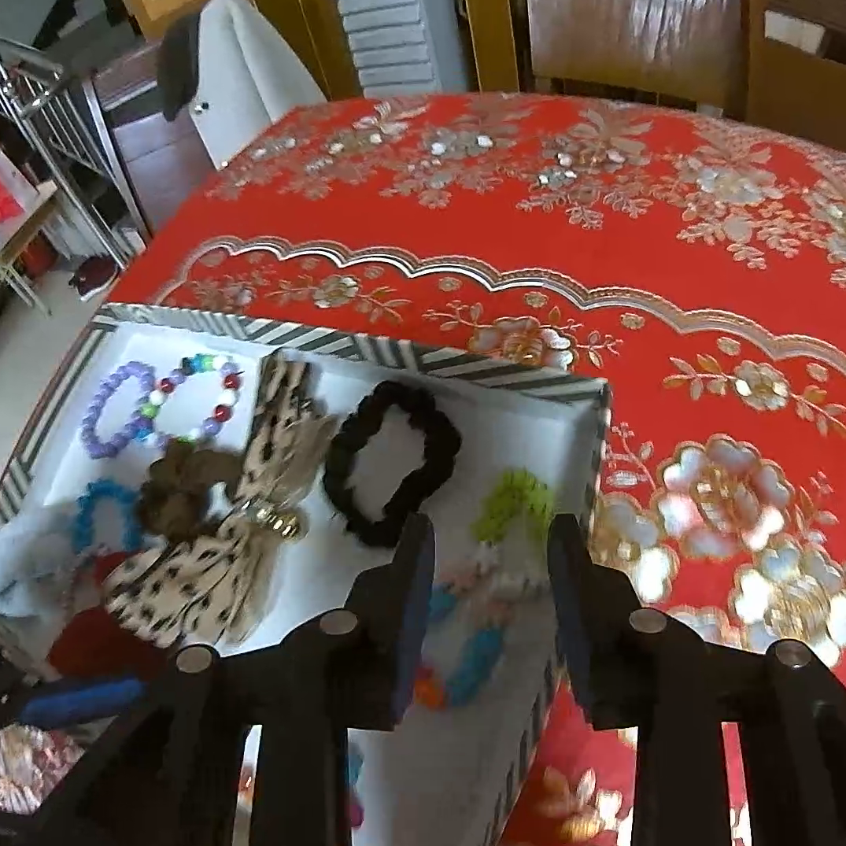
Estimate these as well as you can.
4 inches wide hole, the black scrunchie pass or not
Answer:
yes
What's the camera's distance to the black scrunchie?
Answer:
The distance between the lens and the black scrunchie is 8 inches.
